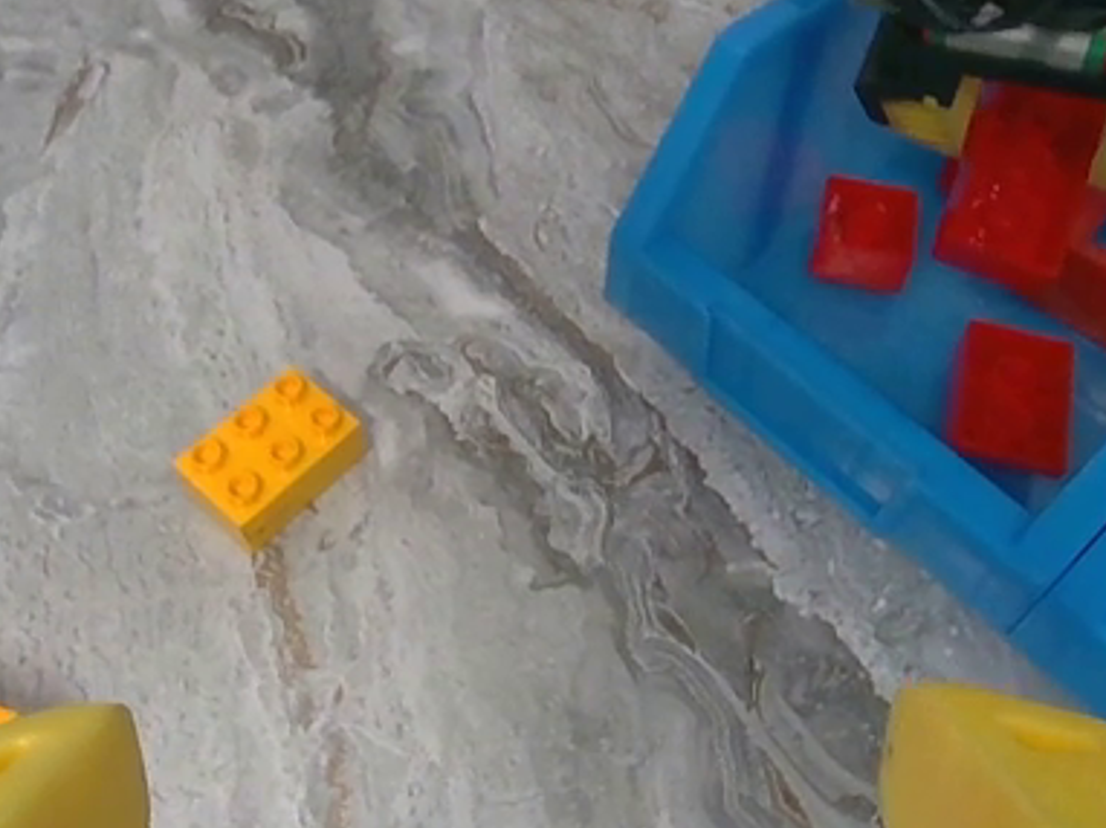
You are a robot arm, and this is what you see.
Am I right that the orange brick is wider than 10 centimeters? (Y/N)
N.

